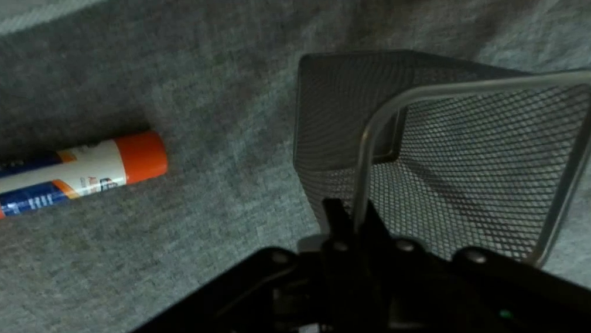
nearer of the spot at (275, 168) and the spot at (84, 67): the spot at (84, 67)
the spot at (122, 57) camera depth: 23.3cm
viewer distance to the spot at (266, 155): 31.4cm
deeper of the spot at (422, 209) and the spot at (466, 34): the spot at (466, 34)
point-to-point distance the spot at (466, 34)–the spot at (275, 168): 16.5cm
